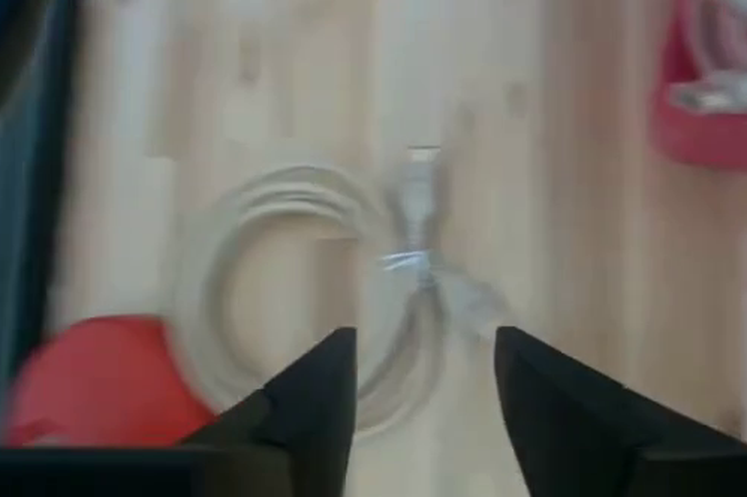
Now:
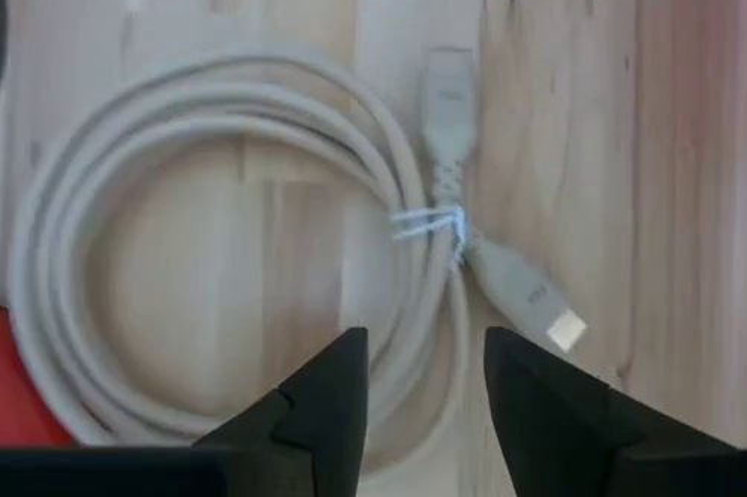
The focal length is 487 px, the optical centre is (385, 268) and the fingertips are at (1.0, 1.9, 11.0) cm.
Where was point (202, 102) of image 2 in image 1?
[272, 194]
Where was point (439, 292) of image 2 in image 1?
[406, 306]
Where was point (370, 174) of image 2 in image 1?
[366, 232]
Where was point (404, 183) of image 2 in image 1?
[385, 237]
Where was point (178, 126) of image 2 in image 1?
[260, 209]
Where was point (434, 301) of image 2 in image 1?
[402, 312]
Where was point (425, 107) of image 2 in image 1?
[403, 187]
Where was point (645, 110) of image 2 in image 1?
[560, 175]
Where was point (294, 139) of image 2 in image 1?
[321, 214]
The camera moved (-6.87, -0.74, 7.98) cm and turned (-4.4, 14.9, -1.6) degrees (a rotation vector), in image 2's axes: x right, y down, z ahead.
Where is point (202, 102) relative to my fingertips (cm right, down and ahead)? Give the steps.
In image 1: (272, 194)
Lens distortion: small
Without the rotation = (272, 194) rotated by (4.4, -14.9, 1.6) degrees = (126, 140)
Parallax in x = 126 - 202 = -76 px
Pixels from centre = 126 - 385 = -259 px
Depth = (focal length * move right - pixels from centre * move ahead) / parallax = (487 * (-6.87) - (-259) * 7.98) / (-76) = (-3345.69 - (-2066.82)) / (-76) = -1278.87 / (-76) = 16.8 cm
Right of the camera = (x - centre x) * depth / focal length = (202 - 385) * 16.8 / 487 = -6.3 cm
Down from the camera = (y - centre y) * depth / focal length = (102 - 268) * 16.8 / 487 = -5.7 cm
Offset = (right, down, depth) - fingertips = (-6.3, -5.7, 16.8) - (1.0, 1.9, 11.0) = (-7.3, -7.6, 5.8) cm
Would closing now pinch that exact spot? no
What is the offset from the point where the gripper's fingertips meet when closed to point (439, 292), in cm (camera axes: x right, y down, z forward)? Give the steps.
In image 1: (406, 306)
Lens distortion: small
Without the rotation = (406, 306) rotated by (4.4, -14.9, 1.6) degrees = (277, 268)
Parallax in x = 277 - 439 = -162 px
Pixels from centre = 277 - 385 = -108 px
Depth = (focal length * move right - pixels from centre * move ahead) / parallax = (487 * (-6.87) - (-108) * 7.98) / (-162) = (-3345.69 - (-861.84)) / (-162) = -2483.85 / (-162) = 15.3 cm
Right of the camera = (x - centre x) * depth / focal length = (439 - 385) * 15.3 / 487 = 1.7 cm
Down from the camera = (y - centre y) * depth / focal length = (292 - 268) * 15.3 / 487 = 0.8 cm
Offset = (right, down, depth) - fingertips = (1.7, 0.8, 15.3) - (1.0, 1.9, 11.0) = (0.7, -1.1, 4.3) cm
Would closing now pinch that exact spot? no
